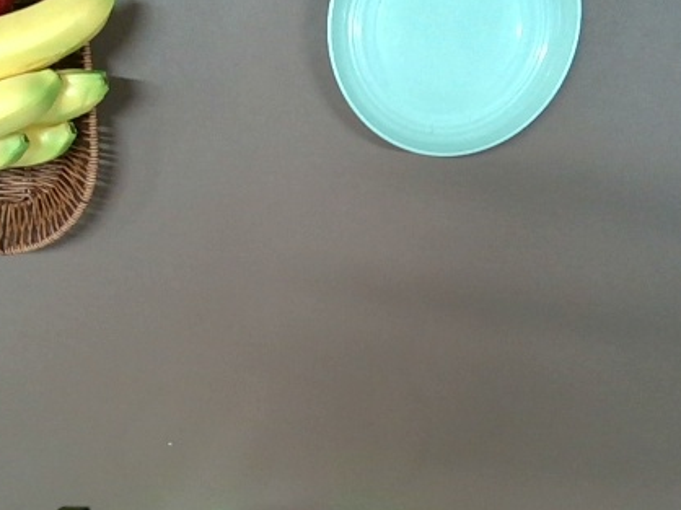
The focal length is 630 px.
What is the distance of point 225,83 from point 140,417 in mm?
353

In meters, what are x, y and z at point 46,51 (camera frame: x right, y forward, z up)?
(-0.217, 0.469, 0.149)

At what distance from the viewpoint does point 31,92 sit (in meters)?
0.466

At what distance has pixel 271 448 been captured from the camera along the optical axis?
26.11 inches

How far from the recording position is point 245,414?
2.134 ft

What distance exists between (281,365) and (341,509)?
191 millimetres

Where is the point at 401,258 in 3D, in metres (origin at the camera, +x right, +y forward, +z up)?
(0.057, 0.598, -0.004)

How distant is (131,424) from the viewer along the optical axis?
0.654 metres

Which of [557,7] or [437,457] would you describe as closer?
[557,7]

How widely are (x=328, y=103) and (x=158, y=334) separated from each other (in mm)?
279

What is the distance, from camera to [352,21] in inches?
20.78

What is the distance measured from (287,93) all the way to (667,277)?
39.2 cm

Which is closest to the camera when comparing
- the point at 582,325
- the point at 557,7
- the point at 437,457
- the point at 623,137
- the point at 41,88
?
the point at 41,88

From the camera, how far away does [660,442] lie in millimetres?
659

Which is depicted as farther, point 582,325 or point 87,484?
point 87,484

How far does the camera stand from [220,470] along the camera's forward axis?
2.203 ft

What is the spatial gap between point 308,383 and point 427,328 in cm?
13.3

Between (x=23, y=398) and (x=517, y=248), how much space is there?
526 millimetres

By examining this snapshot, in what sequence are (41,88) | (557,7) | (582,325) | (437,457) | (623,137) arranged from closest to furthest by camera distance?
(41,88)
(557,7)
(623,137)
(582,325)
(437,457)

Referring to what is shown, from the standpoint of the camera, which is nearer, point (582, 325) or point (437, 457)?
point (582, 325)

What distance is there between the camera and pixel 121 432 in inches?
25.87

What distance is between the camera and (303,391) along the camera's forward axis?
0.642 m

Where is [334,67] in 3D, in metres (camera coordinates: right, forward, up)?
(-0.005, 0.523, 0.150)
